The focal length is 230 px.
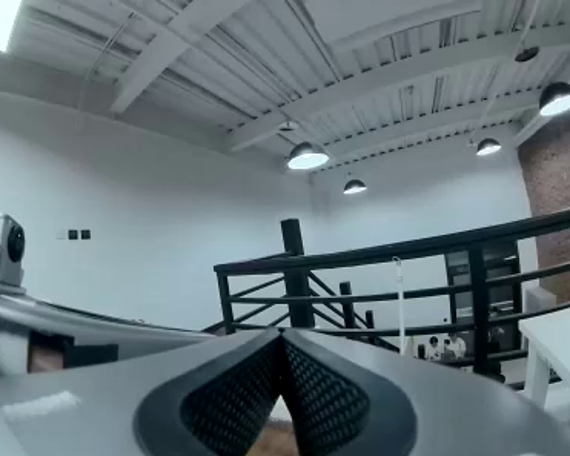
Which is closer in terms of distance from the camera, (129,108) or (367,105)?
(129,108)

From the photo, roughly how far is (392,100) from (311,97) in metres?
1.46

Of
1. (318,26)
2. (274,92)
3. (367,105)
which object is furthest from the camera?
(367,105)

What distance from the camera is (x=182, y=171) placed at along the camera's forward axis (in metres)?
2.87

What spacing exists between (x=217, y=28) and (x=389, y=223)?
18.379 ft

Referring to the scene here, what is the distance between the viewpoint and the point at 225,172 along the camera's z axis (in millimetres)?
3561

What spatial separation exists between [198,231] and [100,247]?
4.206ft

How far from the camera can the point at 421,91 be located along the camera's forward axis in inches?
116.94

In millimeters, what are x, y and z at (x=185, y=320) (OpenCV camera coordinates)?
(-1228, 1150, 2654)

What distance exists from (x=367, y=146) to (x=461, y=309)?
488.2cm

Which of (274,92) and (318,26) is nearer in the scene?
(318,26)

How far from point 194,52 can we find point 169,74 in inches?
16.22

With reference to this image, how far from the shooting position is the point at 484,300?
789mm

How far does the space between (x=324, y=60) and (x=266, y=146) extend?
236.6cm

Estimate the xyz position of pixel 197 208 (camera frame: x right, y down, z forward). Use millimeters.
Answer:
(-1194, -266, 3038)

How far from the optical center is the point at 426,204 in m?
5.31

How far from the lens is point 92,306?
178.7cm

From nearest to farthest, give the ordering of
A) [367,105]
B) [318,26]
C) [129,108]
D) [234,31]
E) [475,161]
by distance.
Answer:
[318,26], [234,31], [129,108], [367,105], [475,161]

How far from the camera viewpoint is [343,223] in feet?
21.02

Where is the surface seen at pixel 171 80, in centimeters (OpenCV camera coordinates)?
(-127.0, -162.7, 214.0)

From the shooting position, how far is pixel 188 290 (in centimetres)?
275.8

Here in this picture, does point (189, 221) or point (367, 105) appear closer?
point (189, 221)

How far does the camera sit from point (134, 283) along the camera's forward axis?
2193 millimetres
